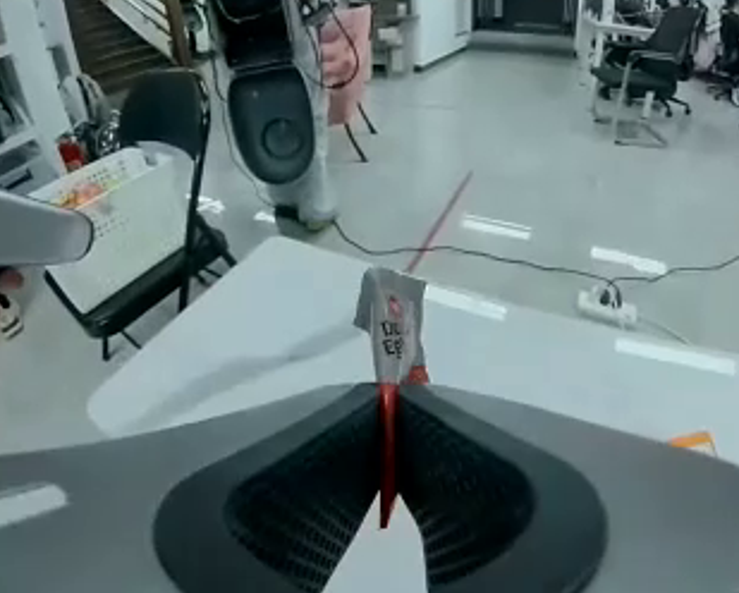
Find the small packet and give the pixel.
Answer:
(393, 328)

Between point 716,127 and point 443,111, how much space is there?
246.8 cm

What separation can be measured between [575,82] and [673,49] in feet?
6.129

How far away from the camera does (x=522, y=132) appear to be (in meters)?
2.162

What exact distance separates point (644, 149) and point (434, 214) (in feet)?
5.427

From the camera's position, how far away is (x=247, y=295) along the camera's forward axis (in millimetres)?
658

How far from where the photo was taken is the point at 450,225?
1485mm

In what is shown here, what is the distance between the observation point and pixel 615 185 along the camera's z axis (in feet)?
5.254

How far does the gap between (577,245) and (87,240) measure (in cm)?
152.6

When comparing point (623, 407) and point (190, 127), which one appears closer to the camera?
point (623, 407)

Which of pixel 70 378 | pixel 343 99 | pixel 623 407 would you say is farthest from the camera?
pixel 343 99

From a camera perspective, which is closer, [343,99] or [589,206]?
[589,206]

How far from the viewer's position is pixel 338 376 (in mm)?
532

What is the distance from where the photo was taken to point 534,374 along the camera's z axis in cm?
49.7

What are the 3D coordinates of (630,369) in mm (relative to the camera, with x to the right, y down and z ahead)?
(378, 125, 473)

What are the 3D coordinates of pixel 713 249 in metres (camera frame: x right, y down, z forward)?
(1.469, -0.116, 1.183)

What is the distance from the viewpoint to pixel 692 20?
1.315 meters

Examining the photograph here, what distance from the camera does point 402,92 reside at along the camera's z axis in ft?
9.987
